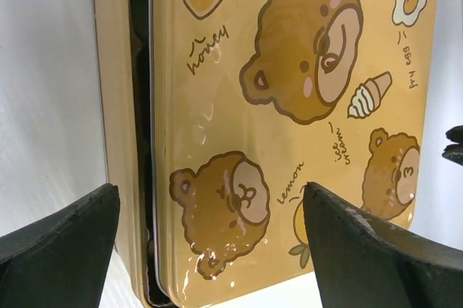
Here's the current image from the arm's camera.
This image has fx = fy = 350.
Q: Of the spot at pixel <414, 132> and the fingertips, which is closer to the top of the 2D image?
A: The spot at pixel <414, 132>
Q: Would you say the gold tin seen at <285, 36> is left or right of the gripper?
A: Right
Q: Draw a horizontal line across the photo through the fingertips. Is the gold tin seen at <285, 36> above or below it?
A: Above
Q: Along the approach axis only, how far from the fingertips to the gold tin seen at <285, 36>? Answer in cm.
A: 6.2 centimetres
